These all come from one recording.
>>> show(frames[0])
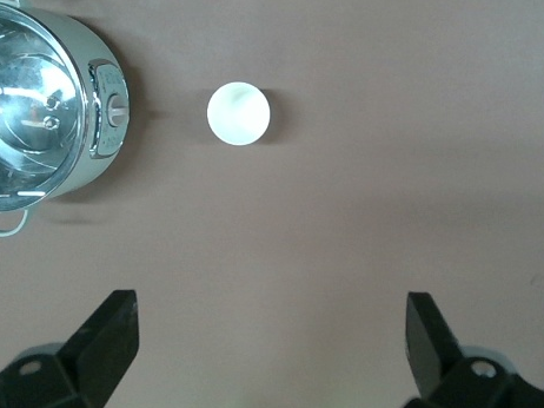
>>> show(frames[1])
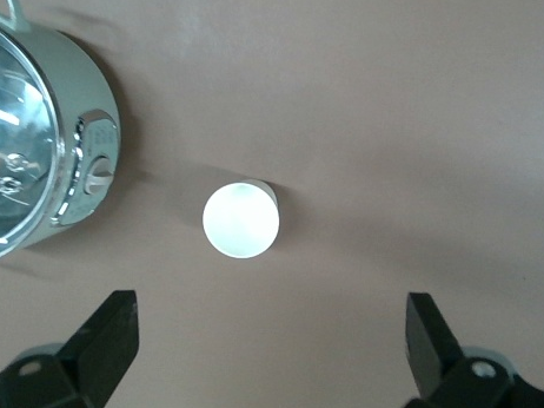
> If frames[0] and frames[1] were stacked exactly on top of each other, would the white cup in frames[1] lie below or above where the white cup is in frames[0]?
below
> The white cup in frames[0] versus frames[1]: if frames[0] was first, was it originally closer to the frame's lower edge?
no
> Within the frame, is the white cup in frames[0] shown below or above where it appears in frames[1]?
above
